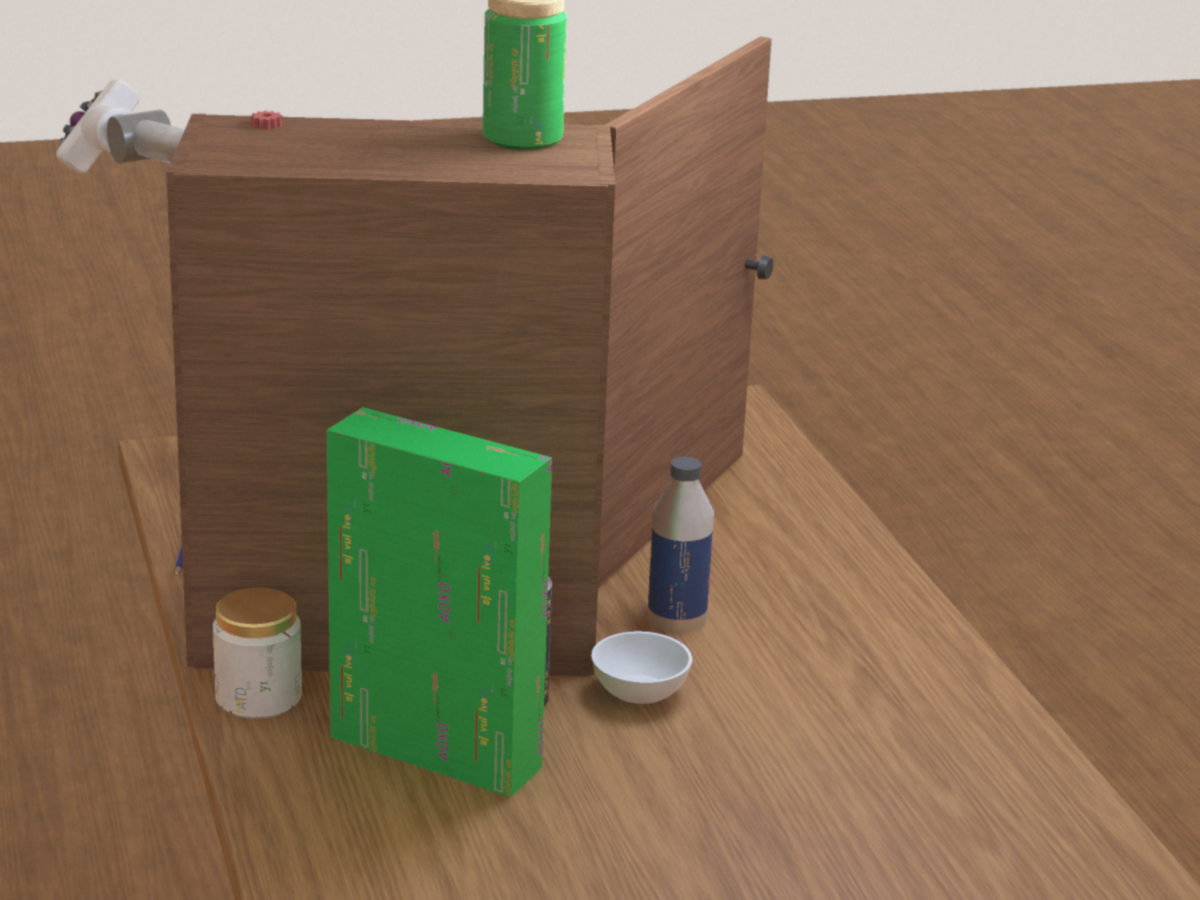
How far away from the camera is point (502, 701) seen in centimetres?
207.1

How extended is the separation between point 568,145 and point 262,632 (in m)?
0.529

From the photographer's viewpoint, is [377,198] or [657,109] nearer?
[377,198]

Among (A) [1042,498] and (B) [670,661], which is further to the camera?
(A) [1042,498]

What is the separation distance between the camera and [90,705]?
397.4 centimetres

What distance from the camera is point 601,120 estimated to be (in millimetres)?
7027

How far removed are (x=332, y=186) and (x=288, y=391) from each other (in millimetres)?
203

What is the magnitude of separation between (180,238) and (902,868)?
0.837m

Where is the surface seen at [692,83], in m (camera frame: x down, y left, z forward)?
(-0.369, -0.093, 2.388)

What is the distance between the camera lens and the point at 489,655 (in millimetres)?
2059

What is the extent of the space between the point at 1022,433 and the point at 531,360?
311.0cm

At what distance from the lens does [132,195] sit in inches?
247.03

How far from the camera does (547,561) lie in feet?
6.760

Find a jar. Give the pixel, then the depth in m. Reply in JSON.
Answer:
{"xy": [524, 73], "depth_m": 2.135}

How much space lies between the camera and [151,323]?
548.5cm

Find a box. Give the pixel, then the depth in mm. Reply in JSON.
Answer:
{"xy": [438, 598], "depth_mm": 2063}

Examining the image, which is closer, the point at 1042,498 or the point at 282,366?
the point at 282,366

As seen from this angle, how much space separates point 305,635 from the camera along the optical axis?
89.62 inches

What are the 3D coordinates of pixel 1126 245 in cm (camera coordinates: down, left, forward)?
(-53.6, -138.0, 621.5)
